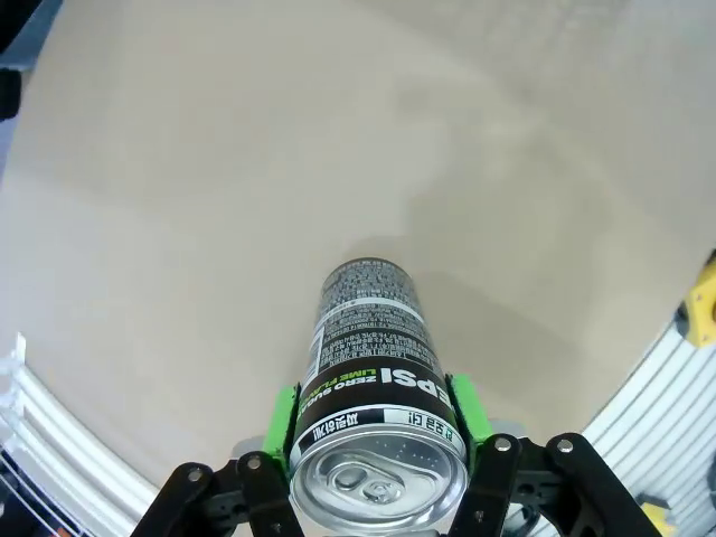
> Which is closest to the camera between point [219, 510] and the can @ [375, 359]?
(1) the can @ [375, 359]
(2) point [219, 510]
2
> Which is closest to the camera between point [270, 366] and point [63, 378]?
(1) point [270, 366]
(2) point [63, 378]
1
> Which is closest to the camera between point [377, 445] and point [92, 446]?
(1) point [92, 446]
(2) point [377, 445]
2
